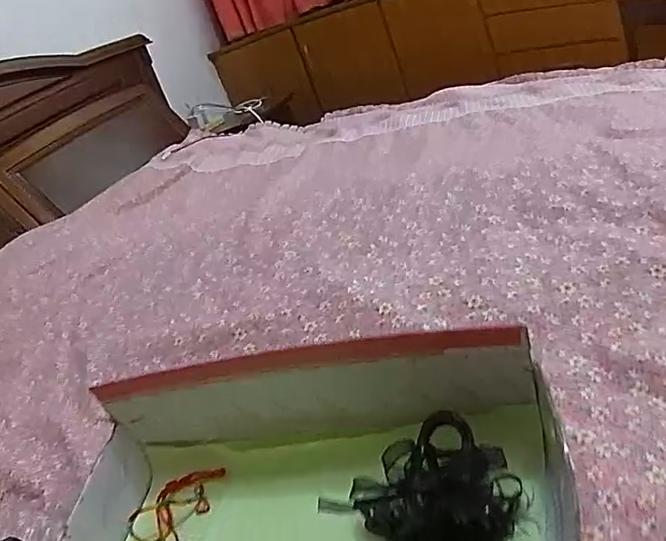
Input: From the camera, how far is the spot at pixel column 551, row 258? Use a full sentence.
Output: Seen from the camera, the spot at pixel column 551, row 258 lies at a depth of 41.5 centimetres.
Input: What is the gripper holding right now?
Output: Nothing that can be seen
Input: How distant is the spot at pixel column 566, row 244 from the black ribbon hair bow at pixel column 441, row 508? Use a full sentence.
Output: The straight-line distance between the black ribbon hair bow at pixel column 441, row 508 and the spot at pixel column 566, row 244 is 27.2 centimetres.
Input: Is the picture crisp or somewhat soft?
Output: Somewhat soft and grainy
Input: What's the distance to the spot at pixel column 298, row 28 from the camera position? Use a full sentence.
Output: The range from the camera to the spot at pixel column 298, row 28 is 218.5 centimetres.
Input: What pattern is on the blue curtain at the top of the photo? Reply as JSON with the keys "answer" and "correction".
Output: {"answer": null, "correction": "The curtain at the top is red, not blue, and no clear pattern can be made out on it."}
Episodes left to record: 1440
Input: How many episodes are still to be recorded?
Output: 1440 episodes
